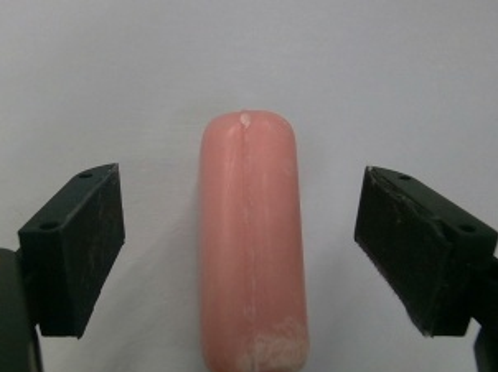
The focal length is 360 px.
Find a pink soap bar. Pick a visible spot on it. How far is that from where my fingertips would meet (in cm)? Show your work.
Where the fingertips would meet: at (233, 182), depth ≈ 10.8 cm
Pink soap bar: at (253, 280), depth ≈ 9.7 cm
Forward = object depth - fingertip depth = 9.7 - 10.8 = -1.1 cm
Right of the fingertips ≈ 0.5 cm
Down from the fingertips ≈ 2.7 cm
Straight-line distance = √(forward² + right² + down²) = √((-1.1)² + 0.5² + 2.7²) = 3.0 cm
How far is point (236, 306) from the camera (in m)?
0.095
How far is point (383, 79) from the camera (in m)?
0.177
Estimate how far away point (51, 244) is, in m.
0.072
